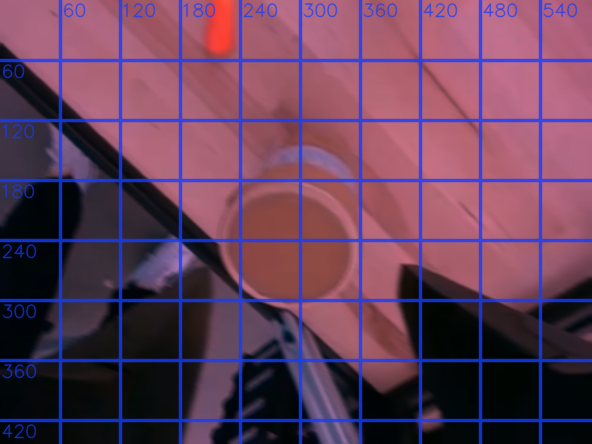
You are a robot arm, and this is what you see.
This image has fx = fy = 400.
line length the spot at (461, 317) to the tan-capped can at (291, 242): 92 mm
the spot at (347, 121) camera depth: 249 mm
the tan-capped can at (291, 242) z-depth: 165 mm
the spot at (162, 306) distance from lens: 79 mm
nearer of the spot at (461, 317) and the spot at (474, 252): the spot at (461, 317)
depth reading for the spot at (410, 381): 322 mm
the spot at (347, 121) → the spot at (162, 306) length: 196 mm
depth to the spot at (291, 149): 199 mm
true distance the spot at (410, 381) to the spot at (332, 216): 222 mm
